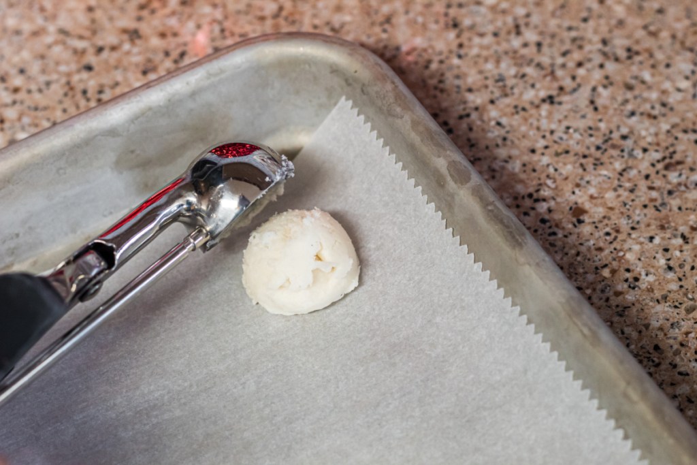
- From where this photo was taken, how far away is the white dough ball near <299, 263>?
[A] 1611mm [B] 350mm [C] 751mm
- [B] 350mm
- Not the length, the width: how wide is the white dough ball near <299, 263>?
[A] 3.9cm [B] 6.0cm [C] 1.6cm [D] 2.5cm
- [A] 3.9cm
